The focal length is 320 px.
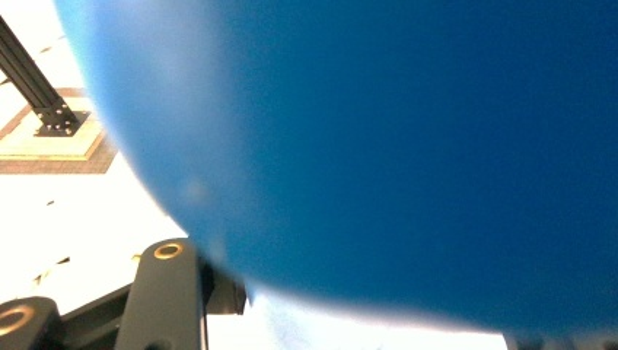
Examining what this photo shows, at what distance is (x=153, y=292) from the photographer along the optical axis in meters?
0.066

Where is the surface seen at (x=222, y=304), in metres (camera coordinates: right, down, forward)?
(-0.022, 0.033, 0.080)

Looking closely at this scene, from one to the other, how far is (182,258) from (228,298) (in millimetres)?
15

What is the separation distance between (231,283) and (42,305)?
3.8 cm

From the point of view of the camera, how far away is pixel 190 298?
2.55 inches

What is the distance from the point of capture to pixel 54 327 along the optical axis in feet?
0.206

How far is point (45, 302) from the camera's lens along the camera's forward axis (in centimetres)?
6.5

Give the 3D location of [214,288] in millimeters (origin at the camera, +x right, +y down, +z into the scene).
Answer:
(-24, 29, 80)

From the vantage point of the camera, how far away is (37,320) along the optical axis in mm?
60

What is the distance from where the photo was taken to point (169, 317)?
0.198ft

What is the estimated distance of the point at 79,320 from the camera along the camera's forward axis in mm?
68

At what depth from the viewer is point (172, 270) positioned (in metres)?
0.073
